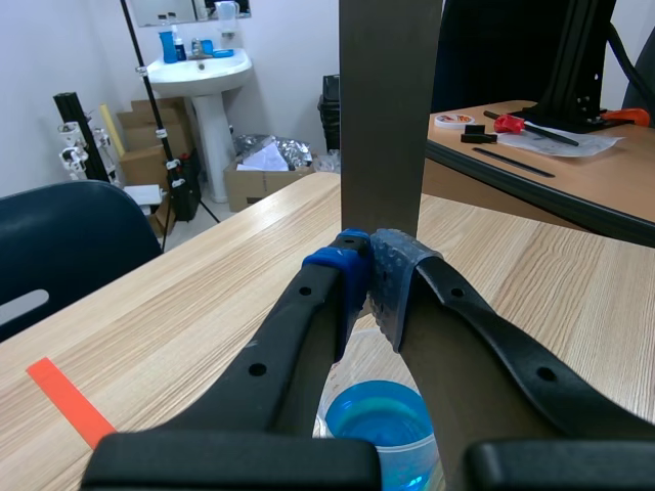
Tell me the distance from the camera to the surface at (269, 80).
237.3 cm.
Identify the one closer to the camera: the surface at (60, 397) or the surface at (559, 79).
The surface at (60, 397).
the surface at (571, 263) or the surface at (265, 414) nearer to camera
The surface at (265, 414).
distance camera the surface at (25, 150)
170.5 cm.
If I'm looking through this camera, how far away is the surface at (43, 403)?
35.3 cm.
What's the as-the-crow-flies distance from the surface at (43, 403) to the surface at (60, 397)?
1.4 cm.
